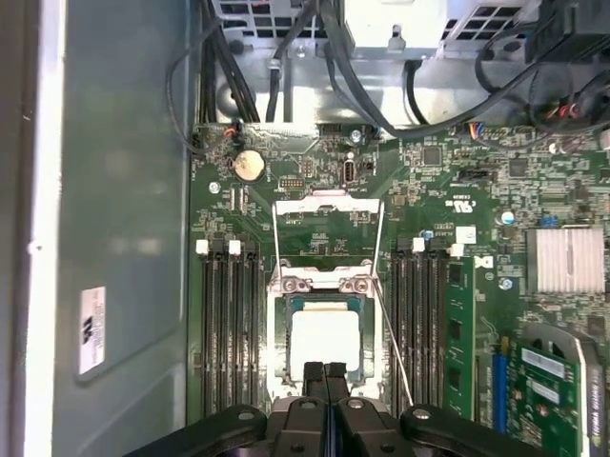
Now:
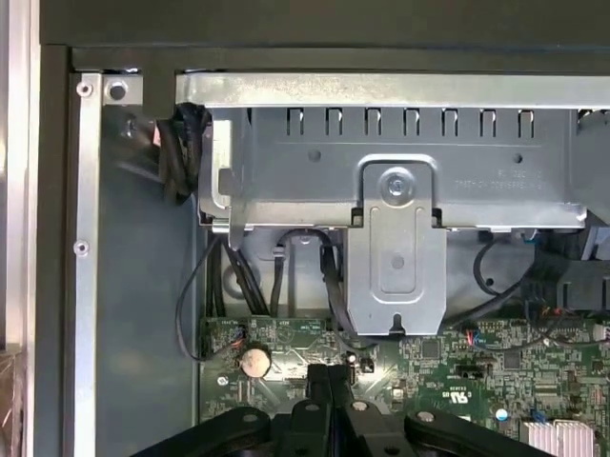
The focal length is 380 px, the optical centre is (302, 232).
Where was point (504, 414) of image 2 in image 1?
[511, 218]
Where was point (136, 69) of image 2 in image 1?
out of view
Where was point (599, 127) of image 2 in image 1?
out of view
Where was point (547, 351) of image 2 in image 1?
[553, 159]
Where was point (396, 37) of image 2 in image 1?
out of view
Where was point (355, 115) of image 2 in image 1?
out of view
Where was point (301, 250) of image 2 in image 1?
[297, 64]
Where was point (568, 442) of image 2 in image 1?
[577, 246]
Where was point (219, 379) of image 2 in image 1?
[211, 185]
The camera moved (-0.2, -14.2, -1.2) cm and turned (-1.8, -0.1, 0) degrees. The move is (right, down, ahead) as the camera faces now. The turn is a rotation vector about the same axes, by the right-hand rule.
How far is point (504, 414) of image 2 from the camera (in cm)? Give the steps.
Match in image 1: (511, 218)
Lens distortion: small
Without the rotation = (511, 218) rotated by (1.8, 0.1, 0) degrees = (512, 206)
Shift in y = 206 - 414 = -208 px
Pixels from centre = 206 - 232 = -26 px
Depth = (focal length * move down - pixels from centre * move ahead) / shift = (380 * (-14.2) - (-26) * (-1.2)) / (-208) = (-5396 - 31.2) / (-208) = -5427.2 / (-208) = 26.1 cm
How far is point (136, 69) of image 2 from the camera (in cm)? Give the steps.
Match in image 1: out of view, so can't triangulate
Depth by eye ~ 11.8 cm
